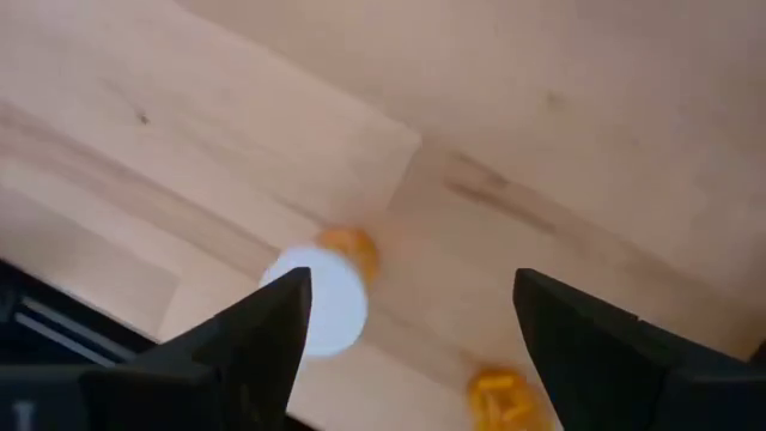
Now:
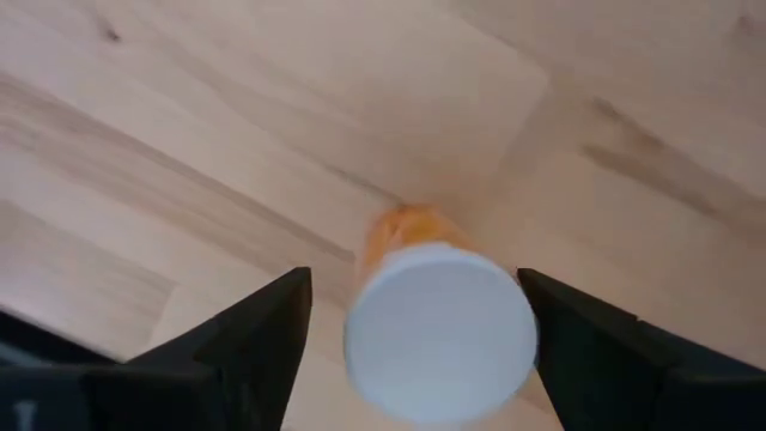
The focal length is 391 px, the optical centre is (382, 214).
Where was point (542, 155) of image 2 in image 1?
[423, 190]
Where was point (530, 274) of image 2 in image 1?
on the gripper
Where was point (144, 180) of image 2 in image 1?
[162, 208]
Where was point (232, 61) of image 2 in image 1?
[217, 132]
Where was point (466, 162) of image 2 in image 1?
[370, 196]
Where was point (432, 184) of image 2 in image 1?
[349, 211]
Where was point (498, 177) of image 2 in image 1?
[393, 206]
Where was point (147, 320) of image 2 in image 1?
[162, 305]
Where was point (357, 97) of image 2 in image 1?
[296, 154]
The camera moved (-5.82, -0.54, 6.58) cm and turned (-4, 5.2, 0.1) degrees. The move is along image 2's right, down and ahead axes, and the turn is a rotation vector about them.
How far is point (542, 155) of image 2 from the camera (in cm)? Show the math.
In image 1: (423, 190)
Lens distortion: small
Corrected for the turn = (423, 190) rotated by (4, -5.2, -0.1) degrees = (387, 163)
Parallax in x = 387 - 542 = -155 px
Pixels from centre = 387 - 382 = 5 px
Depth = (focal length * move right - pixels from centre * move ahead) / parallax = (391 * (-5.82) - 5 * 6.58) / (-155) = (-2275.62 - 32.9) / (-155) = -2308.52 / (-155) = 14.9 cm
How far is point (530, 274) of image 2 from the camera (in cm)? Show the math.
In image 1: it moves with the camera, so can't triangulate
Depth by eye ≈ 9.9 cm
